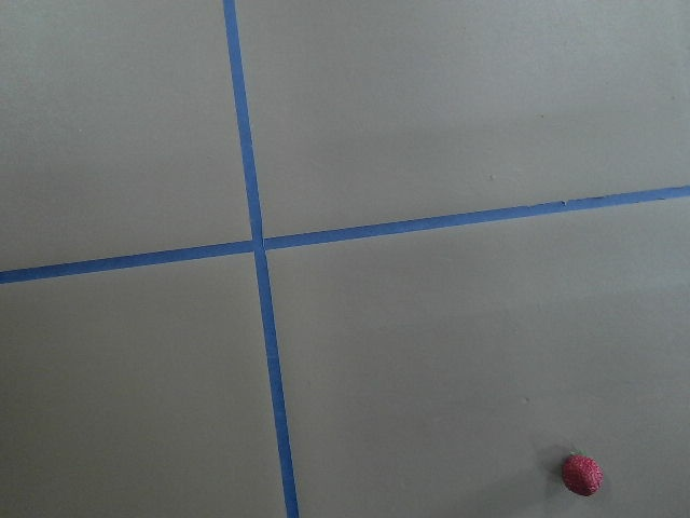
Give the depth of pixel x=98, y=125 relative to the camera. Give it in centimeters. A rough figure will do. ~42 centimeters
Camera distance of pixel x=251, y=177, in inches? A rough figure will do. ~17 inches
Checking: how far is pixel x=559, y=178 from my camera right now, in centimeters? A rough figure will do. ~44 centimeters
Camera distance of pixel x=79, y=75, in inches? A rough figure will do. ~16 inches
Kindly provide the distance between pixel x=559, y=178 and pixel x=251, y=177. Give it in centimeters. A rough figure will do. ~27 centimeters
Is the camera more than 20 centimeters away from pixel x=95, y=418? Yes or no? Yes
